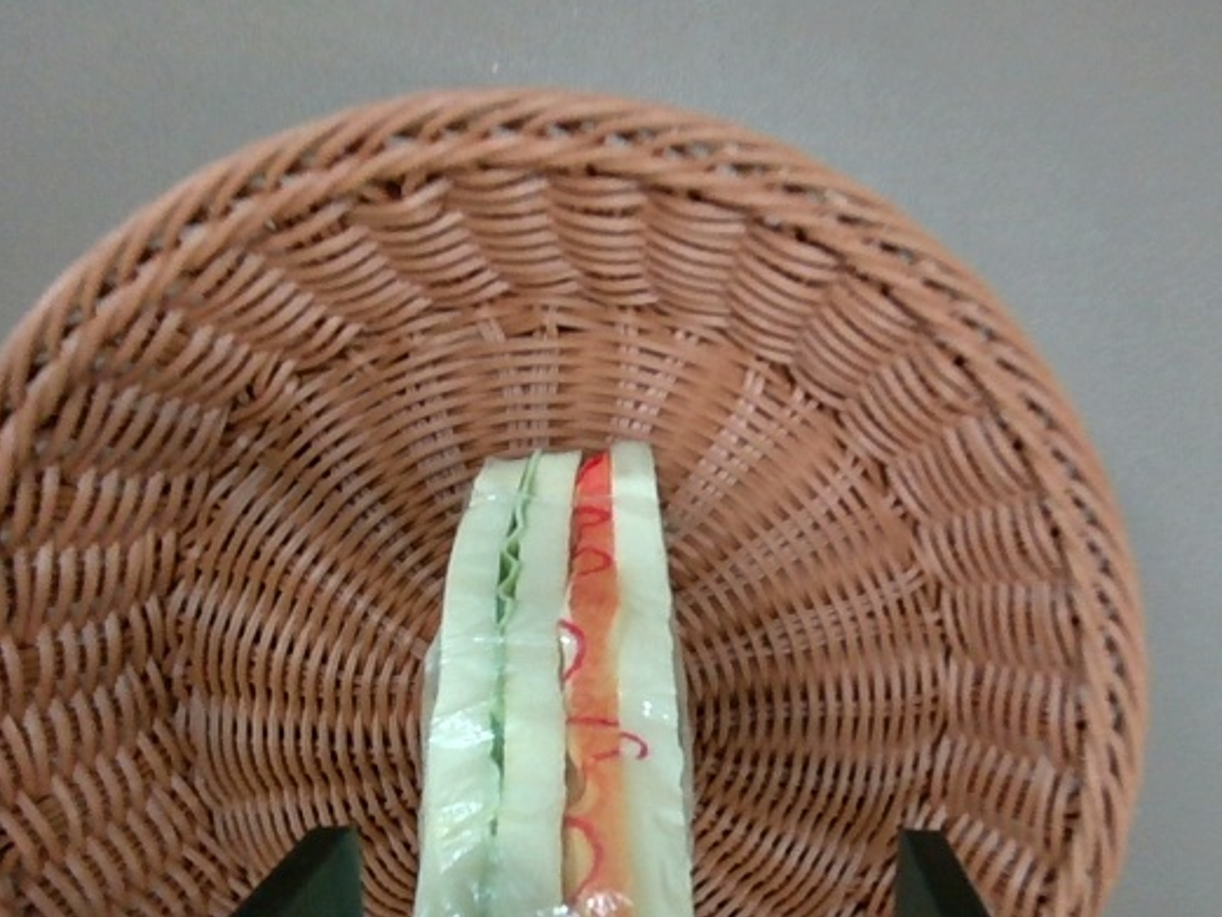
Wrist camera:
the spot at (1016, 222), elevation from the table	0 millimeters
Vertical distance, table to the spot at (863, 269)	51 millimeters
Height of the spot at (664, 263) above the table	28 millimeters
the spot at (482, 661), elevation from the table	80 millimeters
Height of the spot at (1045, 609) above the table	44 millimeters
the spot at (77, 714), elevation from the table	29 millimeters
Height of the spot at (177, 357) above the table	37 millimeters
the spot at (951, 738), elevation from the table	16 millimeters
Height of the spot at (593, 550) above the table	56 millimeters
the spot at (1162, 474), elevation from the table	0 millimeters
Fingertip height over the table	108 millimeters
